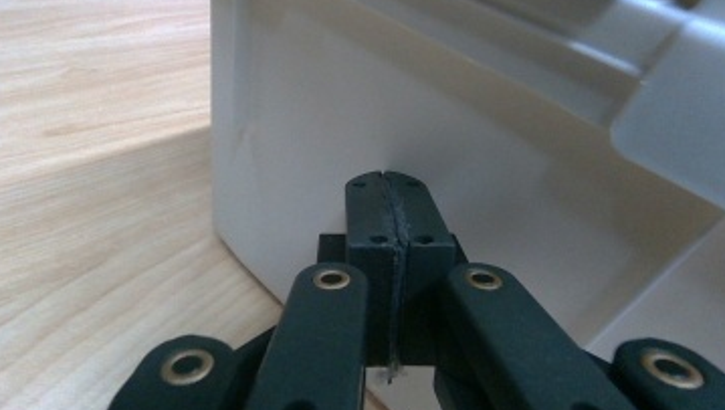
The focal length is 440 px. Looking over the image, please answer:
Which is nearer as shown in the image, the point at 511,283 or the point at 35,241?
the point at 511,283

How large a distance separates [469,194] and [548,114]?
0.022 metres

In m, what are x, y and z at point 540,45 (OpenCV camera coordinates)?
(0.027, -0.024, 0.068)

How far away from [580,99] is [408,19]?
0.110ft

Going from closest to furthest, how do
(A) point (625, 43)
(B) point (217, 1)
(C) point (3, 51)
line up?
(A) point (625, 43) < (B) point (217, 1) < (C) point (3, 51)

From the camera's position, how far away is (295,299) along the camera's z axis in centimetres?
6.4

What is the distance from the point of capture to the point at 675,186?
67 mm

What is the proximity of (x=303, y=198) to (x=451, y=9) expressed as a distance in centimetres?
7.7

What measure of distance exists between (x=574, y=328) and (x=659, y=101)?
0.045 meters

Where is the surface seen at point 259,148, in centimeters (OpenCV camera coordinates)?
(-3.5, -1.9, 14.8)

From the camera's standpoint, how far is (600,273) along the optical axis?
79 millimetres

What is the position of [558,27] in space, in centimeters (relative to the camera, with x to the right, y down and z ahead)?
(2.9, -2.6, 6.6)

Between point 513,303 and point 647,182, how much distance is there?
28 mm

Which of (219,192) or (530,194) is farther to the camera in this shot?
(219,192)

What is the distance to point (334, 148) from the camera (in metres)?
0.115

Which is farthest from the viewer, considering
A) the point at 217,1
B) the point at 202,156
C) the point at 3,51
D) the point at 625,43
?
the point at 3,51

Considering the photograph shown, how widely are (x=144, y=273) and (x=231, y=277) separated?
3.3 cm

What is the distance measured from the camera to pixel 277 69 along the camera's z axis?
0.123 metres

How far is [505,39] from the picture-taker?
0.071 metres

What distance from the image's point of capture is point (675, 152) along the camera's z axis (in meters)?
0.060

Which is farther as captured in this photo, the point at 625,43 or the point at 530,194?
the point at 530,194

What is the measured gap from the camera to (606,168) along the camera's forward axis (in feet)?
0.238

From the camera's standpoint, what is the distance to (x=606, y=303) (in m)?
0.080
